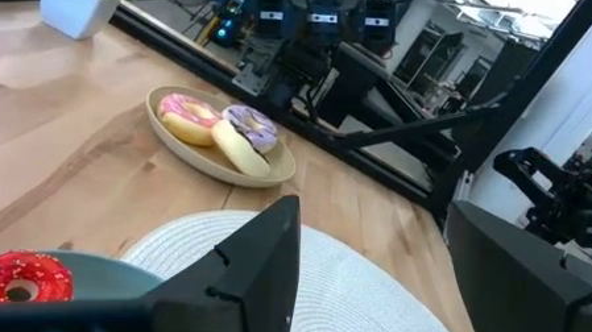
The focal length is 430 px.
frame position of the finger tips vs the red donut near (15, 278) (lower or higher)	higher
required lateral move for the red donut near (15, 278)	left
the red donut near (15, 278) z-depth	8 in
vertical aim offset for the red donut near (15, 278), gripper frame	down: 3 in
